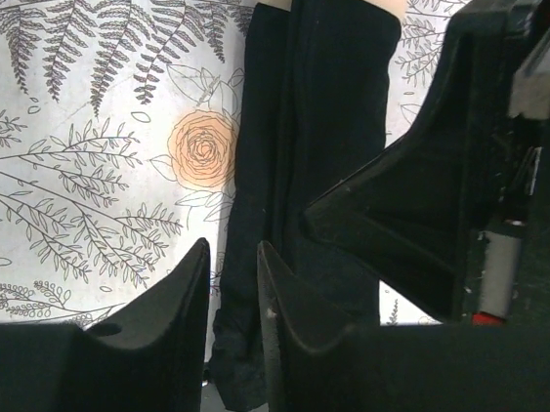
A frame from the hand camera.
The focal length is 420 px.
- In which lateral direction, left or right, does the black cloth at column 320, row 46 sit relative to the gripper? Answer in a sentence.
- Aligning the TCP with the black cloth at column 320, row 46 requires a shift to the right.
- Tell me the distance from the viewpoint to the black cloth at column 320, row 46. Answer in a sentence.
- The distance from the camera to the black cloth at column 320, row 46 is 19.6 centimeters.
